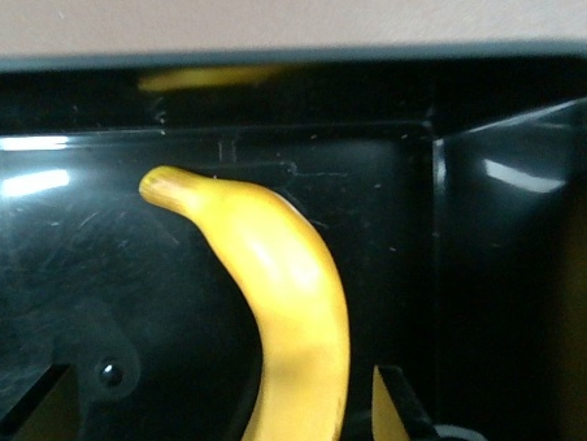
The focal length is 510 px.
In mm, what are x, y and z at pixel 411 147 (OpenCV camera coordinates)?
(51, -32, 224)

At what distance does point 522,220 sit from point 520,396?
0.212ft

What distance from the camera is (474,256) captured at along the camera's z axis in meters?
0.208

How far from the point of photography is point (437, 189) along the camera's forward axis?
0.742 feet

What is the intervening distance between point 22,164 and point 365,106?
0.480 ft

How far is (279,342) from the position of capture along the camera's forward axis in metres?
0.187

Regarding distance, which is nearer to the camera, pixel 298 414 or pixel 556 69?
pixel 556 69

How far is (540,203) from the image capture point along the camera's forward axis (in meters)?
0.176

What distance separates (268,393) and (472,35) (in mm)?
171

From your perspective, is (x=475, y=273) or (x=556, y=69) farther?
(x=475, y=273)

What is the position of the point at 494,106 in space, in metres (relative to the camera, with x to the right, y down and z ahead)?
(0.073, -0.042, 0.187)

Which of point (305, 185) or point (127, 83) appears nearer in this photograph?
point (127, 83)

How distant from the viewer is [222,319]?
0.735 ft

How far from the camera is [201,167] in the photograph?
216 mm

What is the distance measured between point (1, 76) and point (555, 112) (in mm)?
166

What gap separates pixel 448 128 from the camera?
0.216 m

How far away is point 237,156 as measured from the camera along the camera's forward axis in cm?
21.7

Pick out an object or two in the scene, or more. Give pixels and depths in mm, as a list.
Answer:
- banana (286, 318): 185 mm
